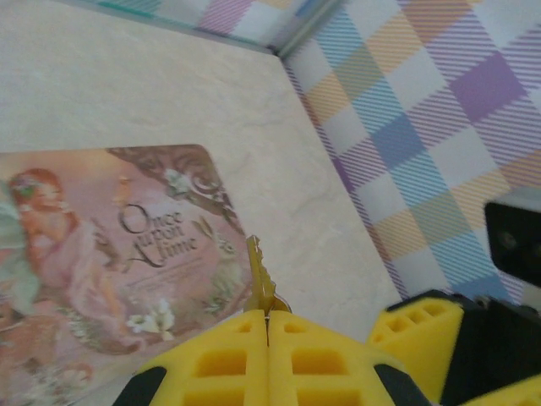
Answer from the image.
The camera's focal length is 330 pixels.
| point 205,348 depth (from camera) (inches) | 2.8 |
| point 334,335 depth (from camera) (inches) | 2.9 |
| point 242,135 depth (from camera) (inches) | 22.0 |
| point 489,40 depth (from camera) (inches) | 22.0 |
